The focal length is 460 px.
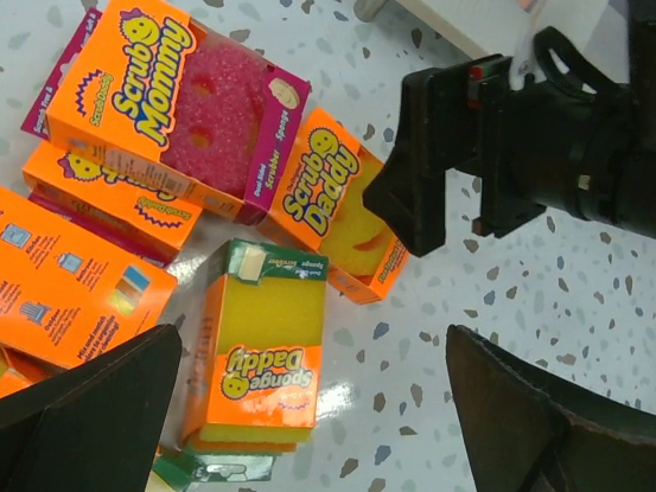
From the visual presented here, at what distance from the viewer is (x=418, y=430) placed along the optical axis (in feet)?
1.31

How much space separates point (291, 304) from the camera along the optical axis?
11.97 inches

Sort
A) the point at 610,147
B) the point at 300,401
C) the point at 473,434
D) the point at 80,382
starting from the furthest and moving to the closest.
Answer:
1. the point at 300,401
2. the point at 610,147
3. the point at 473,434
4. the point at 80,382

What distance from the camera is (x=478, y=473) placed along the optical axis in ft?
0.37

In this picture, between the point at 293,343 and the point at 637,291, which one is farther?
the point at 637,291

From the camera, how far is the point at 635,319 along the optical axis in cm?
56.3

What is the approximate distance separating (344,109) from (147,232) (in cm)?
22.6

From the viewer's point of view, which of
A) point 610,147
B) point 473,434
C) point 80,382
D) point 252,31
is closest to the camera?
point 80,382

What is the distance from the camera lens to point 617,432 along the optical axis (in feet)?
0.21

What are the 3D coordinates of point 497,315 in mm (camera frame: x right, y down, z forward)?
(173, 71, 467)

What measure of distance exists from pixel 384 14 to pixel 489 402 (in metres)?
0.47

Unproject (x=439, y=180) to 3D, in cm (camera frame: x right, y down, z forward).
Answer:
(6.0, -3.5, 24.7)

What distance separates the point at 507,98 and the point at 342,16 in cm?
29.3

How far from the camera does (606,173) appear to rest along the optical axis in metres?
0.20

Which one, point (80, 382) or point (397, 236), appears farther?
point (397, 236)

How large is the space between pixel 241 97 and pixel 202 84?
25mm

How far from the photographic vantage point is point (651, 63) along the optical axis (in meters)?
0.15

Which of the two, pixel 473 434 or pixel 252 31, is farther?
pixel 252 31

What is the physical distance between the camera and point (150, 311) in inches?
10.43

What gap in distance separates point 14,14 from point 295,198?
0.24 metres

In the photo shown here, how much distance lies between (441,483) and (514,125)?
320 mm

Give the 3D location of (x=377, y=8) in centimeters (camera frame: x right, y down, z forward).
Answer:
(4.9, -23.3, 45.5)

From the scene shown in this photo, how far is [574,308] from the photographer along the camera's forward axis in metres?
0.52
